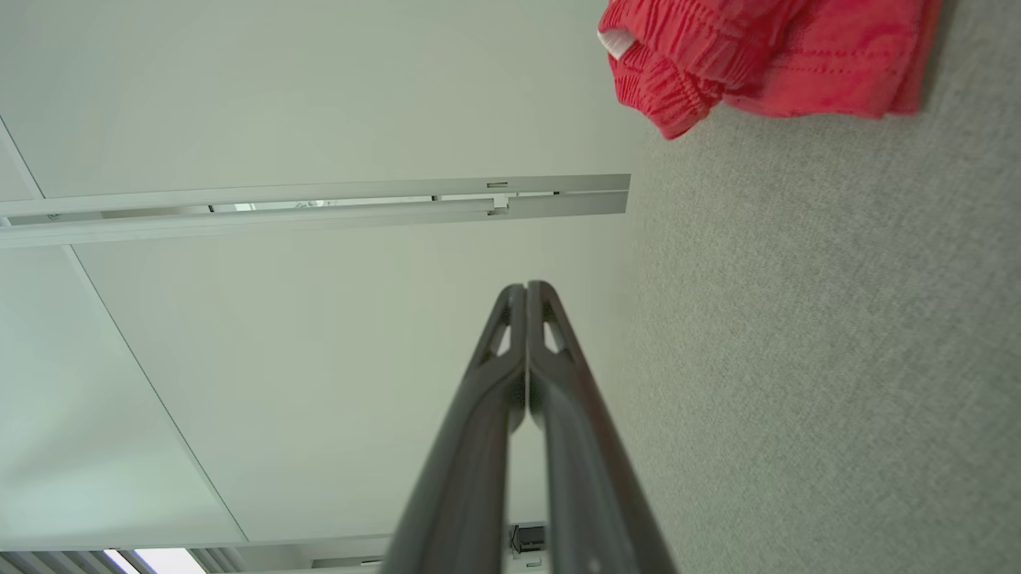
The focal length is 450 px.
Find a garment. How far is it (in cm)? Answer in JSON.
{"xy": [770, 21], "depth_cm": 13.6}
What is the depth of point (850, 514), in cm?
16.3
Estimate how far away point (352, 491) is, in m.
1.23
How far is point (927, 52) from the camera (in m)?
0.12
